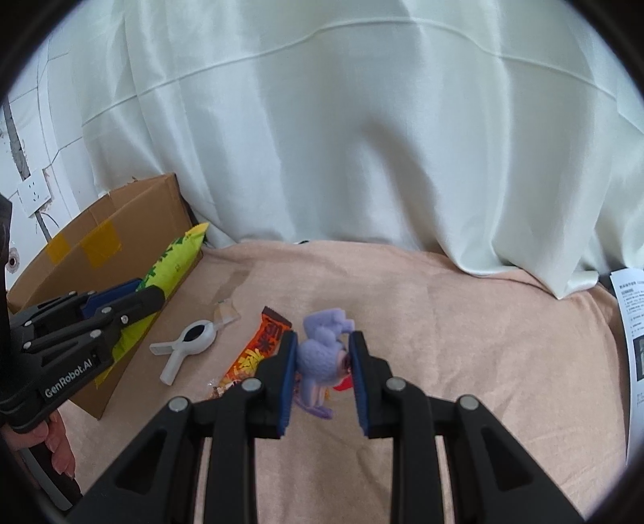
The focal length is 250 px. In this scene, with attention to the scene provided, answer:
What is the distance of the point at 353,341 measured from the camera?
0.106m

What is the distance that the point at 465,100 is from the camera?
0.149 meters

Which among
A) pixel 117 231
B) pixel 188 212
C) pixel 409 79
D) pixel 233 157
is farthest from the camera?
pixel 188 212

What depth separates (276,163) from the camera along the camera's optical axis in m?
0.287

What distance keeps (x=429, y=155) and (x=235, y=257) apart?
0.981 feet

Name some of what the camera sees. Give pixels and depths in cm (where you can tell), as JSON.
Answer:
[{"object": "green bar", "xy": [177, 258], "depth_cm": 15.3}, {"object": "orange snack bar", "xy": [258, 355]}, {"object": "beige cloth", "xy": [443, 323], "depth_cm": 24.1}, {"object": "white clip", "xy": [189, 343], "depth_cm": 23.9}, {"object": "clear wrapper", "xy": [226, 312]}, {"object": "purple plush keychain toy", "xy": [322, 351], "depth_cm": 10.8}]

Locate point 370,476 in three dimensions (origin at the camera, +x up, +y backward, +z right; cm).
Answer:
(-15.6, -14.0, 3.7)

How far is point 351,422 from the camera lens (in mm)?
179

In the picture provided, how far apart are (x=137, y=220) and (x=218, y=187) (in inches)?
4.81

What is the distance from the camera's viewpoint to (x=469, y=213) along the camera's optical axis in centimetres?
22.5

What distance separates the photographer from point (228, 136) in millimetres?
261

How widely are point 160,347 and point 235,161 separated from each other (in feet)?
0.820

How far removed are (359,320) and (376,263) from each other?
91 millimetres

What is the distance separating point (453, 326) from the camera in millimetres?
235

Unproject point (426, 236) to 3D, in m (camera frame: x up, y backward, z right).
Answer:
(0.048, -0.296, 0.135)

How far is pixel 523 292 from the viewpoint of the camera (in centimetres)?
24.4

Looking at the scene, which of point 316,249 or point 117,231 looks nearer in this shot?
point 117,231

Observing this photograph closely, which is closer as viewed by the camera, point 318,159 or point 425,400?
point 425,400
